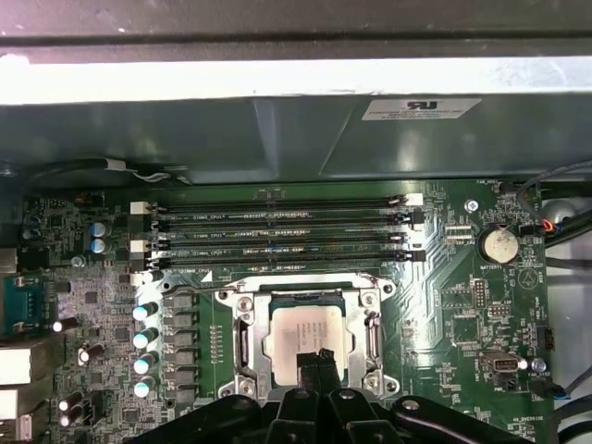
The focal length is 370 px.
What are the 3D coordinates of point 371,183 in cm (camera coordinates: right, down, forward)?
(4.5, -2.4, 21.3)

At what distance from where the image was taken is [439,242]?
214mm

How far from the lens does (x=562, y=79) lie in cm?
6.6

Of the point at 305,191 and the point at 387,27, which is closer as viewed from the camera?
the point at 387,27

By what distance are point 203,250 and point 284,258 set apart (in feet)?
0.151

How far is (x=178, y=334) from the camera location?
0.201 metres

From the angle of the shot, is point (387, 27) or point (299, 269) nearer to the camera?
point (387, 27)

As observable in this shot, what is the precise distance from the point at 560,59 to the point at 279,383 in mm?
186

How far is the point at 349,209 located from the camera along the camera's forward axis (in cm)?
21.1

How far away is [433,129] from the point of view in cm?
12.4

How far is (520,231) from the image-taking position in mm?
216

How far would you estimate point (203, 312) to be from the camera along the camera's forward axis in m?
0.208

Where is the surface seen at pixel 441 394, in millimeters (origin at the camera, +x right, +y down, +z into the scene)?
(85, 98, 211)

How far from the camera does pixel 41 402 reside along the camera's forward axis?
19.5cm

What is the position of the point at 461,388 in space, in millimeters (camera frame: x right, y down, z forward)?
(97, 94, 211)

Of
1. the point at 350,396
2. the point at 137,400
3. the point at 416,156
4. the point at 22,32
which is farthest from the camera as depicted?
the point at 137,400

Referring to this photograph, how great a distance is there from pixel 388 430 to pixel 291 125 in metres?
0.091

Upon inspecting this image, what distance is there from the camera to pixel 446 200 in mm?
216

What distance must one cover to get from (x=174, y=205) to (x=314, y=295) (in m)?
0.094

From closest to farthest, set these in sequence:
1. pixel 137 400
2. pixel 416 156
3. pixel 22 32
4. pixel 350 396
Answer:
pixel 22 32 < pixel 350 396 < pixel 416 156 < pixel 137 400

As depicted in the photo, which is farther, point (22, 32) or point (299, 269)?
point (299, 269)

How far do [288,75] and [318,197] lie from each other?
14.9cm

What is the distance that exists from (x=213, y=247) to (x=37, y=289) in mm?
101
